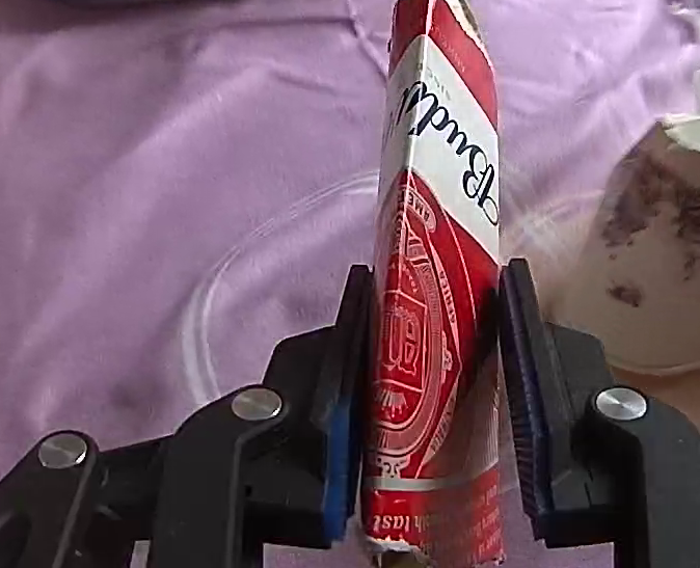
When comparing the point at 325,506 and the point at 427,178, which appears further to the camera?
the point at 427,178

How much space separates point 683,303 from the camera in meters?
0.176

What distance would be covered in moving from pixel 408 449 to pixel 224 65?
28.0 cm

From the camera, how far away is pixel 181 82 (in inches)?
12.53

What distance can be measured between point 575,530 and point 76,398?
19.1cm

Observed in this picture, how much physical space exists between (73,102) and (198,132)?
0.285 ft

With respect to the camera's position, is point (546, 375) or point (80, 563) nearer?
point (80, 563)

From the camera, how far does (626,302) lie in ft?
0.609

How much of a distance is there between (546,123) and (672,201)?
0.452ft

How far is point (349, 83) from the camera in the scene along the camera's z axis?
31.2 cm

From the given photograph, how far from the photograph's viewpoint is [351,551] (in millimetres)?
182

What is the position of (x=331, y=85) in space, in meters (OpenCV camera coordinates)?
(-0.010, -0.099, 0.313)

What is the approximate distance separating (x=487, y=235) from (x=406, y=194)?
22mm

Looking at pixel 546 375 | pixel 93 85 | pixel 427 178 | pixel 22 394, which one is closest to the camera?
pixel 546 375

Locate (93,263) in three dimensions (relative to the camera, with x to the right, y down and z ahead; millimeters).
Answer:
(-106, -4, 252)

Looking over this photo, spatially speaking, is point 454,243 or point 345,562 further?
point 345,562

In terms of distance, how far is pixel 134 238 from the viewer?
0.259 metres

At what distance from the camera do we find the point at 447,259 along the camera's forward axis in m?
0.109

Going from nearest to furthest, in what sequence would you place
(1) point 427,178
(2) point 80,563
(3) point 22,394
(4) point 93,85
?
(2) point 80,563 < (1) point 427,178 < (3) point 22,394 < (4) point 93,85

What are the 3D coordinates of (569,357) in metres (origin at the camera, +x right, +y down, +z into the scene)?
(0.033, 0.012, 0.094)

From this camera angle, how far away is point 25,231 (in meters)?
0.265

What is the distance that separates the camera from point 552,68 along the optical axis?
12.28 inches

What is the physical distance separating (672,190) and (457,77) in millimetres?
77
